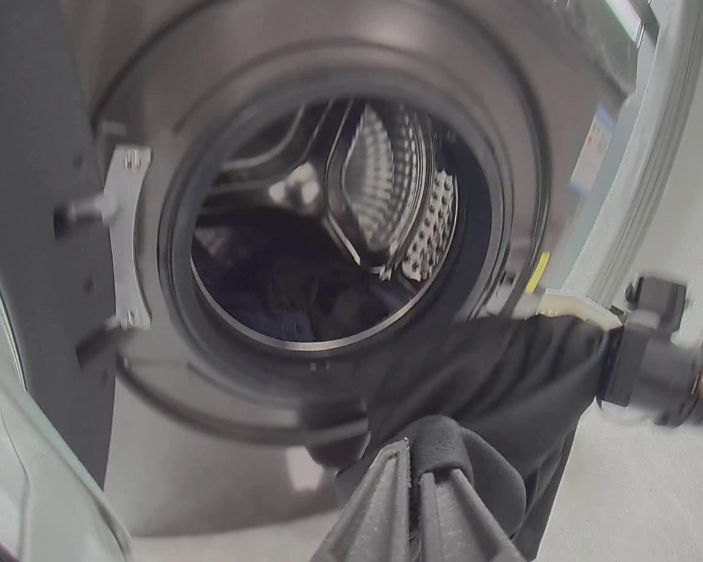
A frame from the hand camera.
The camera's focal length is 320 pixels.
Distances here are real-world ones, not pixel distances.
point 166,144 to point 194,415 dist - 23.5 centimeters
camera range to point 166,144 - 17.9 centimeters
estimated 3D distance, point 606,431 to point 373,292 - 95.6 centimeters
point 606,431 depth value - 76.4 centimeters
